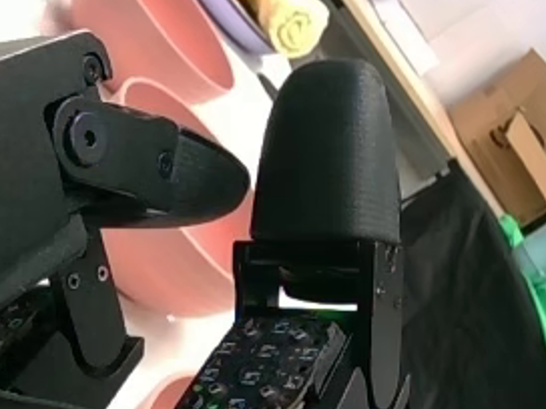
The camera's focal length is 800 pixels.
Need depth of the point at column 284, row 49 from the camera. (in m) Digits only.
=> 0.805
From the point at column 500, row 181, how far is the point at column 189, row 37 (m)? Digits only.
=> 1.805
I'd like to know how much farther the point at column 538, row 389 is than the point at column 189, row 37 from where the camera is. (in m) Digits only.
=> 0.428
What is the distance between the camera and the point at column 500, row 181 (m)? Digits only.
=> 2.188
